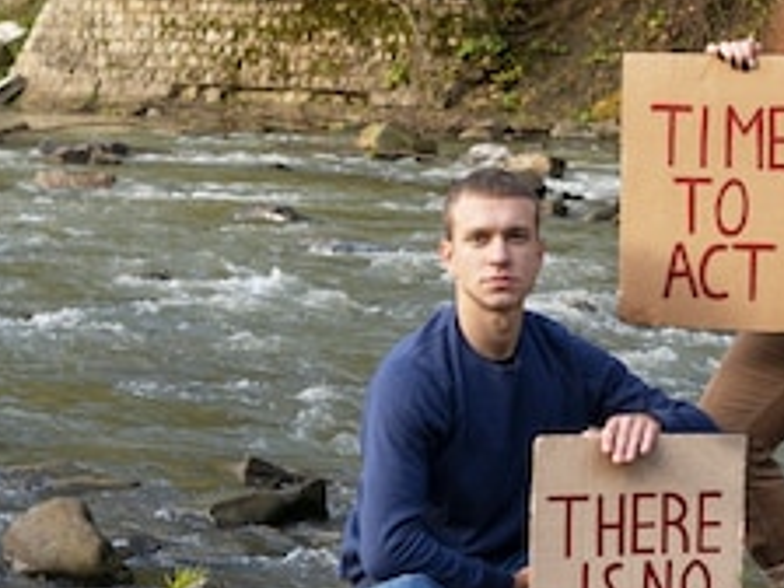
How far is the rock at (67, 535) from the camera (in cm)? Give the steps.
Edges: (1, 550), (116, 551)
Real size: about 38.5 cm
Size in the image = sqrt((116 - 1)^2 + (551 - 550)^2) = 115 px
Focal length: about 2560 px
Distance from the camera = focal length * real size / size in the image = 2560 * 38.5 / 115 = 857.0 cm
